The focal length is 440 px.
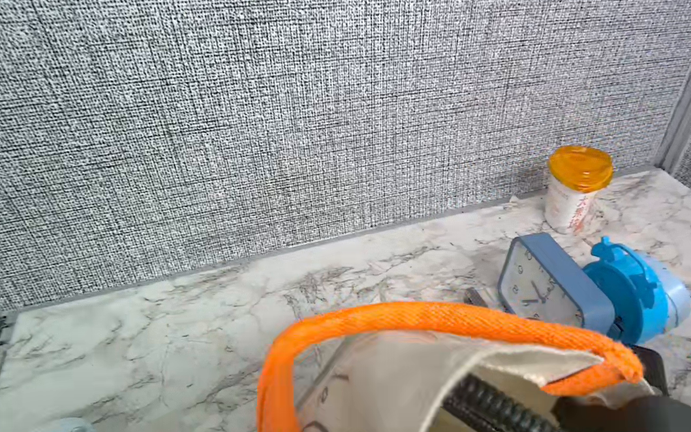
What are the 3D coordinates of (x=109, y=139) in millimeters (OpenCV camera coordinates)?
(-275, -79, 561)

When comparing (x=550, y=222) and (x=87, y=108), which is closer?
(x=87, y=108)

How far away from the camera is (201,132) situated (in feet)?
1.932

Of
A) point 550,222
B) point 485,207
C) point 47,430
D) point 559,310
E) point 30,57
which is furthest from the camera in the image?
point 485,207

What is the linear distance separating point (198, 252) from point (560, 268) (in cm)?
49.4

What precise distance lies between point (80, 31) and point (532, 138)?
647mm

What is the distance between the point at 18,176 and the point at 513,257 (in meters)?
0.591

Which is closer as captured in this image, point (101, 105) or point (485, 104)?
point (101, 105)

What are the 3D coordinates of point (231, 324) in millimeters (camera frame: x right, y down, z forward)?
(-141, 132, 560)

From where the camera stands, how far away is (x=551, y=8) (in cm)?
64.0

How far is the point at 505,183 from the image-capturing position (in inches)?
30.72

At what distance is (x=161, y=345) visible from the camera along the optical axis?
540 mm

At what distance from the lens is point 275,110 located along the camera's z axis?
0.601 m

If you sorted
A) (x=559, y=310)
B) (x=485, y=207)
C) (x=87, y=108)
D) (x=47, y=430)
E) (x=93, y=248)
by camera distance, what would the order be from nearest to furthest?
(x=47, y=430), (x=559, y=310), (x=87, y=108), (x=93, y=248), (x=485, y=207)

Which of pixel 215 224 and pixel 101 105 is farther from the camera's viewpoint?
pixel 215 224

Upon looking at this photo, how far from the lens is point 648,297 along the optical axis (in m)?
0.428

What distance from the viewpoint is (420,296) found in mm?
579

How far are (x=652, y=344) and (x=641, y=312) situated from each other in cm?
10.5

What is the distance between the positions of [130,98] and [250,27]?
15.8 cm

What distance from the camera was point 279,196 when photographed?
0.661m

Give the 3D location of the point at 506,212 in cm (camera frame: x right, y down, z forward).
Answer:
(27.4, -0.3, 71.5)

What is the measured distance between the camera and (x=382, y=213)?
0.728 metres

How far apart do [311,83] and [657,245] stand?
56.4 centimetres
